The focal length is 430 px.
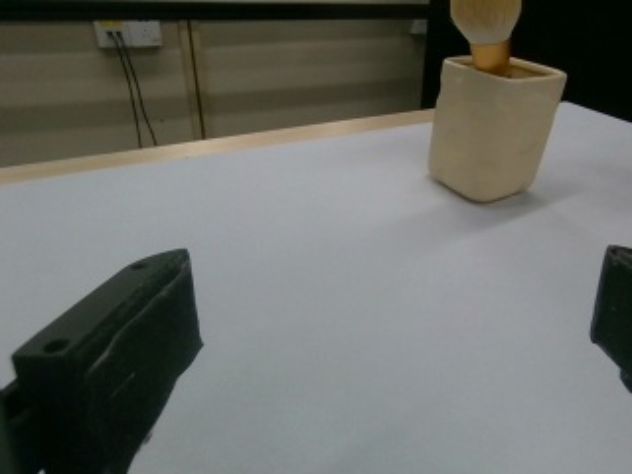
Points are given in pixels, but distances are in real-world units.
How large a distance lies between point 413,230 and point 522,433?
0.570 ft

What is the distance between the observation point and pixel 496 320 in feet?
0.820

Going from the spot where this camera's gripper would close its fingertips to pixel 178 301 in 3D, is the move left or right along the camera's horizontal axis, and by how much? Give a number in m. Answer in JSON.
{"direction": "left", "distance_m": 0.047}

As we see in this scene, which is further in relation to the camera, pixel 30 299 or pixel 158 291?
pixel 30 299

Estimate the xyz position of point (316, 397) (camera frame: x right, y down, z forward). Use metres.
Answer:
(0.001, 0.077, 0.206)

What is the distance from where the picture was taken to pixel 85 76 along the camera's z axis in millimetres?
1299

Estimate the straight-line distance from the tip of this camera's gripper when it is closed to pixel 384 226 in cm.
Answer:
22.9

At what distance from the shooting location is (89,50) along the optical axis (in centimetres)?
127.1

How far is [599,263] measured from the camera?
299mm

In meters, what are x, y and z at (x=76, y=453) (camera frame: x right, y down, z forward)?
(-0.036, 0.032, 0.067)

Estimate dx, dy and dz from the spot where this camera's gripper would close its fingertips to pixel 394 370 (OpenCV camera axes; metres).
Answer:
(0.021, 0.062, 0.108)

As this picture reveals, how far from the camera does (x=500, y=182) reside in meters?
0.355

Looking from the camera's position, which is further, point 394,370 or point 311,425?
point 394,370

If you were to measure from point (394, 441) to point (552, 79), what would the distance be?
0.294m

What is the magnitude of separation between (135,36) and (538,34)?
3.648 ft

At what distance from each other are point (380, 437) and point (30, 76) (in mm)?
1429

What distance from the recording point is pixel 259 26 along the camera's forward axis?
1.467m

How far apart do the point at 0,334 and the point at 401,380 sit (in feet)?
0.701

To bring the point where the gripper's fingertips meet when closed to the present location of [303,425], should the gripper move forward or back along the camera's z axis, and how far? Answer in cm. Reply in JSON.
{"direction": "forward", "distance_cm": 8.2}

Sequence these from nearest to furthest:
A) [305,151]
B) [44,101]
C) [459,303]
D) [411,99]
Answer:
1. [459,303]
2. [305,151]
3. [44,101]
4. [411,99]

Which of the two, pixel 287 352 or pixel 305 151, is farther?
pixel 305 151

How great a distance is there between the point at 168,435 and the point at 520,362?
0.585 ft

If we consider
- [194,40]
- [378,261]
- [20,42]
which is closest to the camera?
[378,261]

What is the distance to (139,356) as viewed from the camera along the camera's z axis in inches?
3.00

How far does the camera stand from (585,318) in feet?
0.823

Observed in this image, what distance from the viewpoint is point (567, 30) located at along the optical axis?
0.920 m

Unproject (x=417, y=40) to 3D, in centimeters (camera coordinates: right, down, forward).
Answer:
(42.8, -82.6, 176.6)
